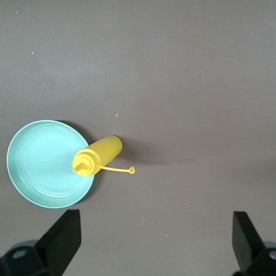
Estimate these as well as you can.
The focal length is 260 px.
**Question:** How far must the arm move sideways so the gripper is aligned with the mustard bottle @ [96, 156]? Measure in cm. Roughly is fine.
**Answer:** Maybe 12 cm left.

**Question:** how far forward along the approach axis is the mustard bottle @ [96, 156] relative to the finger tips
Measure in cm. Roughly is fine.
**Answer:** 27 cm ahead.

